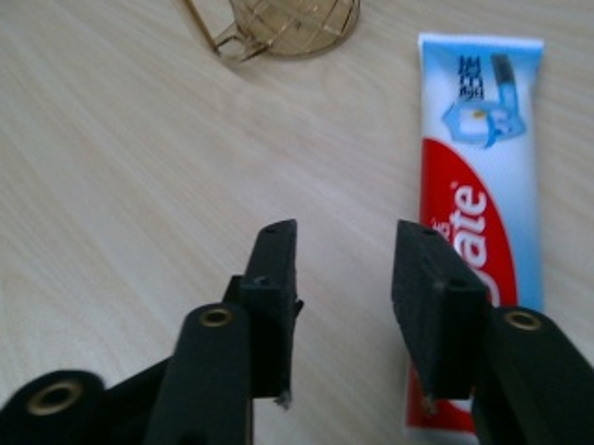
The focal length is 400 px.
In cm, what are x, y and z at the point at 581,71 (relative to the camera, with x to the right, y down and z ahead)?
(13.9, -7.4, 19.2)

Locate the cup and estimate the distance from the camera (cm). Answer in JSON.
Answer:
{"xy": [292, 25], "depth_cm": 20.8}

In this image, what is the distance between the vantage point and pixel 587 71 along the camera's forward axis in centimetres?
19.2

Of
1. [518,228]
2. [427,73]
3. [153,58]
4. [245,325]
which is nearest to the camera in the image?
[245,325]

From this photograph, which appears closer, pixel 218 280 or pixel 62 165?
pixel 218 280

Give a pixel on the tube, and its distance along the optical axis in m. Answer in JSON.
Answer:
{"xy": [474, 195], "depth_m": 0.142}

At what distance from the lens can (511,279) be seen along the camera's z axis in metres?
0.129

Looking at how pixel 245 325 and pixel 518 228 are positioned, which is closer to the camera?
pixel 245 325

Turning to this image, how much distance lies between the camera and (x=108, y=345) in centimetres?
16.0

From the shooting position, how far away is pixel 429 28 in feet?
0.728

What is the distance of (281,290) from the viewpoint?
0.238 ft

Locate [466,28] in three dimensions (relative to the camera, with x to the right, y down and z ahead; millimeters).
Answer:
(93, -107, 218)

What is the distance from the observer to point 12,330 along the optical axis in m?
0.169

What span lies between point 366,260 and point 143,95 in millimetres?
158

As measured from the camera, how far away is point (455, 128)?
0.157 meters

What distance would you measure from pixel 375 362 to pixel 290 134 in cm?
11.3

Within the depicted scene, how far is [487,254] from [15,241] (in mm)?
204

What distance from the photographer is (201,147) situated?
0.667 ft

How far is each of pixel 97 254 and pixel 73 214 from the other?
0.029 metres
